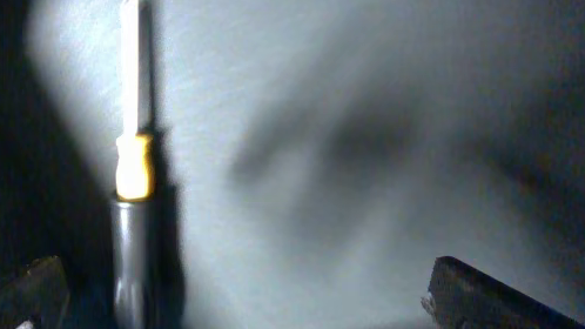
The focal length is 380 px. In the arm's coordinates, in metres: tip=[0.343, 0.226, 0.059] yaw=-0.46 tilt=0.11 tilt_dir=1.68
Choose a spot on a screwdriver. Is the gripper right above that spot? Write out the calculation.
Screwdriver: pixel (134, 205)
Going straight down, the gripper lands at: (255, 179)
Gap right in the picture ≈ -0.047 m
Gap up in the picture ≈ -0.008 m
Picture right, in the arm's axes = (cos(yaw), sin(yaw)) = (cos(-0.46), sin(-0.46)) = (0.896, -0.444)
Picture up, in the arm's axes = (-sin(yaw), cos(yaw)) = (0.444, 0.896)
Move = gap right × picture right + gap up × picture up = -0.047 × (0.896, -0.444) + (-0.008) × (0.444, 0.896) = (-0.046, 0.014) m
Goal = tip + move = (0.343, 0.226) + (-0.046, 0.014) = (0.297, 0.240) m
Length of the move = √((-0.046)² + 0.014²) = 0.048 m
Lined up (within 0.02 m)? 0.048 ≥ 0.02, so no
